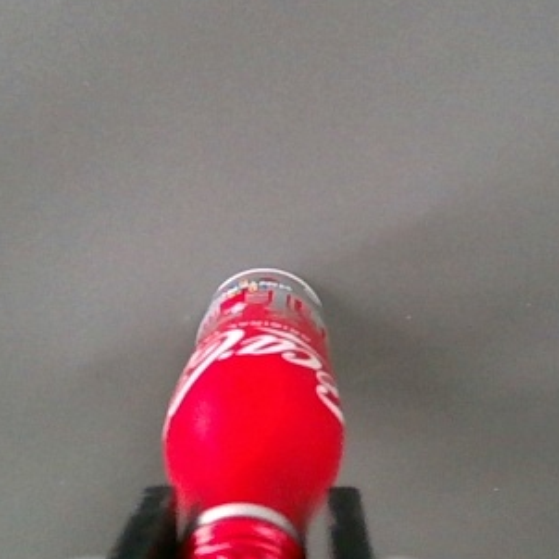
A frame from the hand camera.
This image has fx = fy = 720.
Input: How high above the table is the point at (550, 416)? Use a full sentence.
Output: Measured up from the table, the point at (550, 416) is at 0.0 inches.
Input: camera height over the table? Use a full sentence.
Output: The camera is 11.8 inches above the table.
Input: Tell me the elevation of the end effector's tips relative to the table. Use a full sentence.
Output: The fingertips are 6.4 inches off the table.
